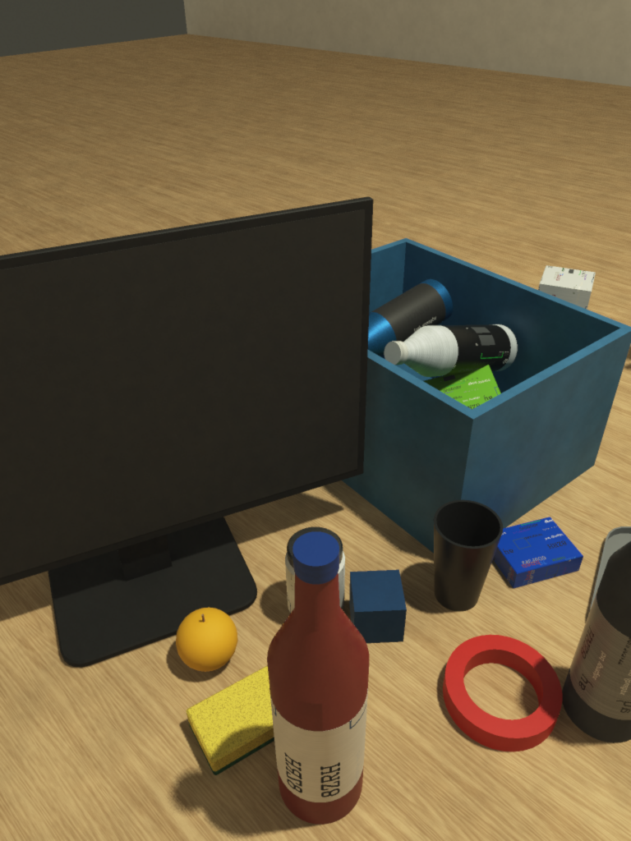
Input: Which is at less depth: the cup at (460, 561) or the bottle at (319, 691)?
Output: The bottle
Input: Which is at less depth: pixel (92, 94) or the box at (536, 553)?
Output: The box at (536, 553)
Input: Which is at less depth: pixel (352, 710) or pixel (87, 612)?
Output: Pixel (352, 710)
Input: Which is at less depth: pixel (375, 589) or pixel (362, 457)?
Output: Pixel (375, 589)
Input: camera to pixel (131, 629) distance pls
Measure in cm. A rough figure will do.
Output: 73 centimetres
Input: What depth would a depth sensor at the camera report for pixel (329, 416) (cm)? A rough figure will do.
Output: 76 centimetres
